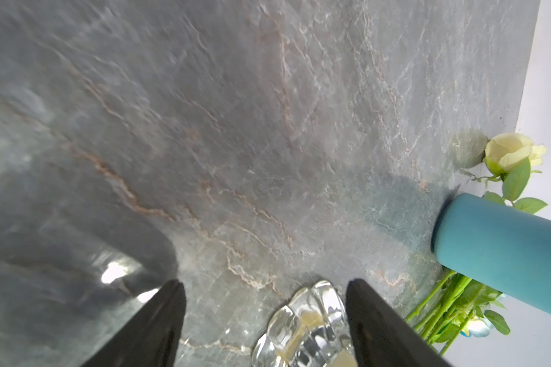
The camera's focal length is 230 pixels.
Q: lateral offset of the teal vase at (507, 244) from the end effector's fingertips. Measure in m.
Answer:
The side-to-side move that centers the gripper on the teal vase at (507, 244) is 0.272 meters right.
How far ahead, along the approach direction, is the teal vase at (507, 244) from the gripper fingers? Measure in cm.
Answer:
Looking down the gripper's axis, the fingertips are behind the teal vase at (507, 244) by 12.2 centimeters.
